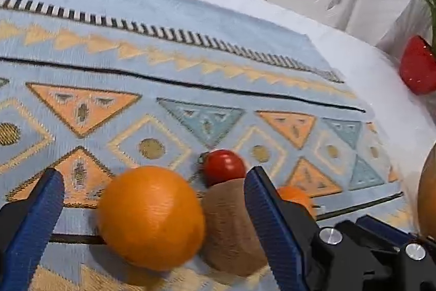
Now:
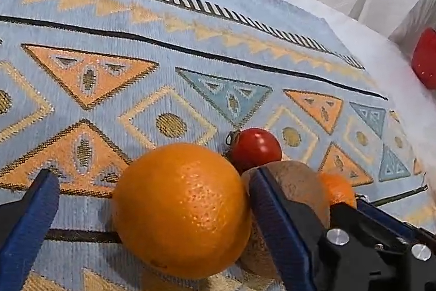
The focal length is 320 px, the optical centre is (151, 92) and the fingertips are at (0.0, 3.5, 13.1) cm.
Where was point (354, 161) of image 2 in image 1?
[323, 172]
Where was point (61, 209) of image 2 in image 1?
[62, 217]
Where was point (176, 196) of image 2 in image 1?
[144, 208]
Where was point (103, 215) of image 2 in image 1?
[94, 222]
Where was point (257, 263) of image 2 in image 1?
[223, 262]
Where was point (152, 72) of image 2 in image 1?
[136, 103]
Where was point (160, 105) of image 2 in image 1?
[143, 131]
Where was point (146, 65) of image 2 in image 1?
[131, 98]
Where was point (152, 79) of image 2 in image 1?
[136, 110]
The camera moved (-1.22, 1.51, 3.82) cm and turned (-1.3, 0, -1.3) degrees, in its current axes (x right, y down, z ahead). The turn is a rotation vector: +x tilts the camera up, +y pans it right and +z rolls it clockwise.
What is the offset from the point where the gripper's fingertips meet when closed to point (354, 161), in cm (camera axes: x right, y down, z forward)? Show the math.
Same point in image 1: (323, 172)
Lens distortion: too large to triangulate
Depth by eye ~ 23.2 cm
Right of the camera ~ 17.6 cm
Down from the camera ~ 5.9 cm
From the fingertips = (right, down, depth) - fingertips = (17.6, 5.9, 23.2) - (0.0, 3.5, 13.1) = (17.6, 2.4, 10.1) cm
Would closing now pinch that exact spot? no
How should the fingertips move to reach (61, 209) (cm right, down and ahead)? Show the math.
Same point in image 1: (62, 217)
Lens distortion: too large to triangulate
Depth by eye ~ 13.2 cm
Right of the camera ~ -4.1 cm
Down from the camera ~ 5.2 cm
From the fingertips = (right, down, depth) - fingertips = (-4.1, 5.2, 13.2) - (0.0, 3.5, 13.1) = (-4.1, 1.7, 0.1) cm
Would closing now pinch that exact spot? maybe
